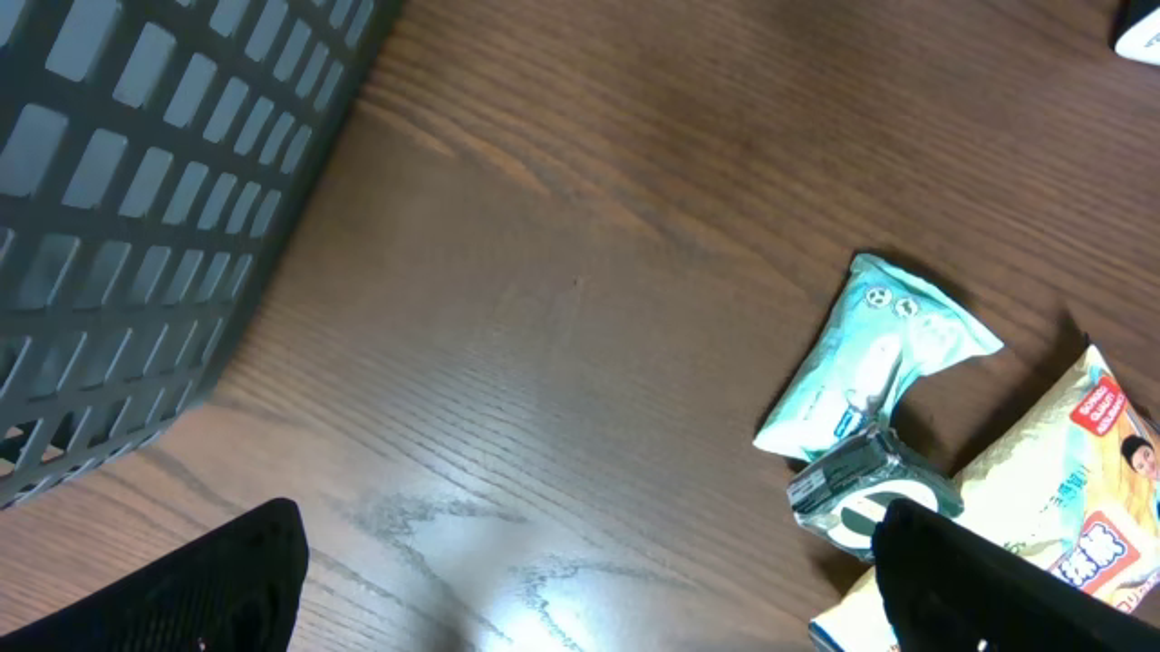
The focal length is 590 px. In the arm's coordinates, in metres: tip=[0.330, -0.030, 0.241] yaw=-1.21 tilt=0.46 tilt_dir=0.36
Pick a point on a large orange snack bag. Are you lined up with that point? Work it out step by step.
Large orange snack bag: pixel (1061, 482)
Going straight down, the gripper lands at: (581, 388)
Offset right in the picture ≈ 0.238 m
Offset up in the picture ≈ -0.040 m
Picture right, in the arm's axes = (cos(yaw), sin(yaw)) = (cos(-1.21), sin(-1.21)) = (0.353, -0.936)
Picture up, in the arm's axes = (-sin(yaw), cos(yaw)) = (0.936, 0.353)
Move = offset right · picture right + offset up · picture up = 0.238 · (0.353, -0.936) + (-0.040) · (0.936, 0.353) = (0.047, -0.237) m
Target = tip + move = (0.330, -0.030) + (0.047, -0.237) = (0.377, -0.267) m
Length of the move = √(0.047² + (-0.237)²) = 0.242 m
Lined up (within 0.02 m)? 0.242 ≥ 0.02, so no
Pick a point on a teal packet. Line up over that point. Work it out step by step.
Teal packet: pixel (899, 334)
Going straight down, the gripper lands at: (581, 388)
Offset right in the picture ≈ 0.168 m
Offset up in the picture ≈ 0.034 m
Picture right, in the arm's axes = (cos(yaw), sin(yaw)) = (cos(-1.21), sin(-1.21)) = (0.353, -0.936)
Picture up, in the arm's axes = (-sin(yaw), cos(yaw)) = (0.936, 0.353)
Move = offset right · picture right + offset up · picture up = 0.168 · (0.353, -0.936) + 0.034 · (0.936, 0.353) = (0.091, -0.145) m
Target = tip + move = (0.330, -0.030) + (0.091, -0.145) = (0.421, -0.175) m
Length of the move = √(0.091² + (-0.145)²) = 0.171 m
Lined up before the move (within 0.02 m)? 0.171 ≥ 0.02, so no
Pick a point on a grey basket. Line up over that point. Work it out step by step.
Grey basket: pixel (174, 100)
Going straight down, the gripper lands at: (581, 388)
Offset right in the picture ≈ -0.135 m
Offset up in the picture ≈ 0.107 m
Picture right, in the arm's axes = (cos(yaw), sin(yaw)) = (cos(-1.21), sin(-1.21)) = (0.353, -0.936)
Picture up, in the arm's axes = (-sin(yaw), cos(yaw)) = (0.936, 0.353)
Move = offset right · picture right + offset up · picture up = -0.135 · (0.353, -0.936) + 0.107 · (0.936, 0.353) = (0.052, 0.164) m
Target = tip + move = (0.330, -0.030) + (0.052, 0.164) = (0.382, 0.134) m
Length of the move = √(0.052² + 0.164²) = 0.172 m
Lined up before the move (within 0.02 m)? 0.172 ≥ 0.02, so no
